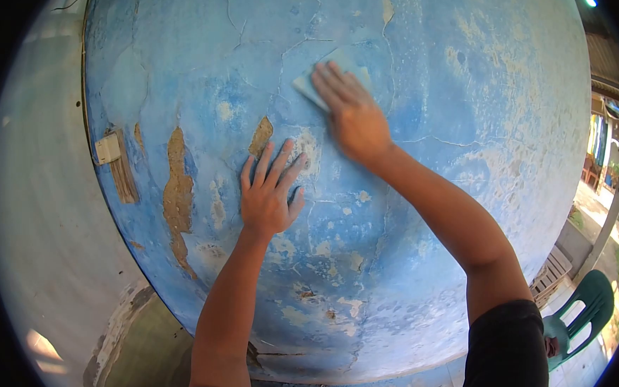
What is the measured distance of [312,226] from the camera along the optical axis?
43.7 cm

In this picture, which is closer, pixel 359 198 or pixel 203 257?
pixel 359 198

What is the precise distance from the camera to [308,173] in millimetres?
387

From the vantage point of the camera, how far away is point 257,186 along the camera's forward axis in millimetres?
376

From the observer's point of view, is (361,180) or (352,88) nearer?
(352,88)

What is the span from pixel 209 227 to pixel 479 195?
0.628 metres

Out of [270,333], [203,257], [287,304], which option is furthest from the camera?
[270,333]

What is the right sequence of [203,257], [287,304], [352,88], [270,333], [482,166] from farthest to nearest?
[270,333] > [287,304] > [203,257] > [482,166] > [352,88]

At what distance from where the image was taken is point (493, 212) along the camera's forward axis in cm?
40.5

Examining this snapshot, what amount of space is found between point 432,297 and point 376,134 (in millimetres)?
566

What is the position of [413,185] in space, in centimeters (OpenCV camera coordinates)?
(14.7, -1.1, 28.1)

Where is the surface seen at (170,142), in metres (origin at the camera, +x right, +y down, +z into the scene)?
(-0.284, -0.102, 0.368)

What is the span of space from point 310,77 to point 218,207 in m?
0.311

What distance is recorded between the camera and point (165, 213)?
1.459 ft

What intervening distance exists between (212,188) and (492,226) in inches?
19.45

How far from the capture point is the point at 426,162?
1.182ft

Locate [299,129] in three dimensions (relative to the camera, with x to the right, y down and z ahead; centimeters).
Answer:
(-1.7, -10.6, 35.2)

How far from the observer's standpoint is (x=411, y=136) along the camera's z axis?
1.125 ft

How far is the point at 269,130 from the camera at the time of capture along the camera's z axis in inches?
14.04

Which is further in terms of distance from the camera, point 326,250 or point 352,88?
point 326,250

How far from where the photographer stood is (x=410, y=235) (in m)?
0.438

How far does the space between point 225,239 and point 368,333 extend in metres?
0.582

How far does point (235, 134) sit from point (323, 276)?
0.376m
